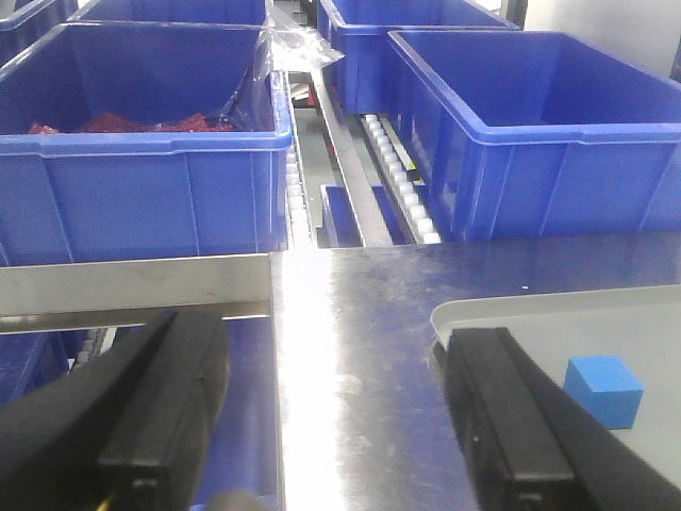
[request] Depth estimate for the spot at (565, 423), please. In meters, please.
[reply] 0.086 m
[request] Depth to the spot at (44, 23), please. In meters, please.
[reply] 1.033 m
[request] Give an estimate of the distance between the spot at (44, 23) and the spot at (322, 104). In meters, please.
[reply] 0.562 m
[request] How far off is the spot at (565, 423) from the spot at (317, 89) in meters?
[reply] 1.079 m
